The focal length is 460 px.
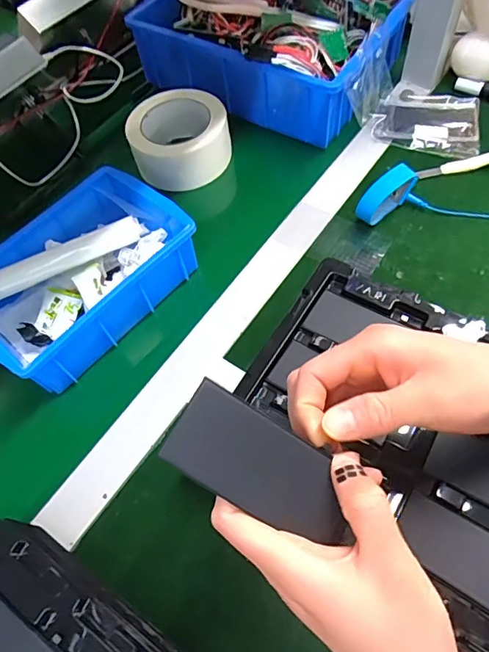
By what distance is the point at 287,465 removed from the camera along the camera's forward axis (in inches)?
9.04

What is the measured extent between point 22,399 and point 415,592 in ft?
1.30

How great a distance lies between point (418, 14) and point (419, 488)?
552mm

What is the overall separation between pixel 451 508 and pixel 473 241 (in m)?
0.26

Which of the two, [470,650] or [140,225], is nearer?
[470,650]

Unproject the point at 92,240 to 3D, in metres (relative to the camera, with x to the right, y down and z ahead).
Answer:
(-0.148, -0.083, 0.450)

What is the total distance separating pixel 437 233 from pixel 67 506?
41.9cm

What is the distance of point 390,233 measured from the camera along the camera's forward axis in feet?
1.53

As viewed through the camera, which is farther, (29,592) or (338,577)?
(29,592)

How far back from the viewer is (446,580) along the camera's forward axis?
11.45 inches

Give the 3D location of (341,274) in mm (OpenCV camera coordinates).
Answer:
(86, -46, 408)

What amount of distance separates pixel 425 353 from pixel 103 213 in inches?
14.05

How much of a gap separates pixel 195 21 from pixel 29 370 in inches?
19.14

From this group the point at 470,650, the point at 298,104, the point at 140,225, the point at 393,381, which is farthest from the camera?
the point at 298,104

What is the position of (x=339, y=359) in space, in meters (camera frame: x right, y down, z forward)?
(0.051, 0.018, 0.248)

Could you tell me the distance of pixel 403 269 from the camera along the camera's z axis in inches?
17.39

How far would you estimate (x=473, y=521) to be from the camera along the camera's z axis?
307 mm

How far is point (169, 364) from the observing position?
0.42 meters

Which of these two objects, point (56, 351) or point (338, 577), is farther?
point (56, 351)

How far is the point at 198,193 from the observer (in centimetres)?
55.8

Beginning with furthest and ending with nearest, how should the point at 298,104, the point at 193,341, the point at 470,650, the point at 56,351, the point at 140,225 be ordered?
the point at 298,104 > the point at 140,225 > the point at 193,341 > the point at 56,351 > the point at 470,650

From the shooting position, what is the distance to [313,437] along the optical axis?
24.0 cm

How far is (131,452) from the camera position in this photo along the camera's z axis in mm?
387
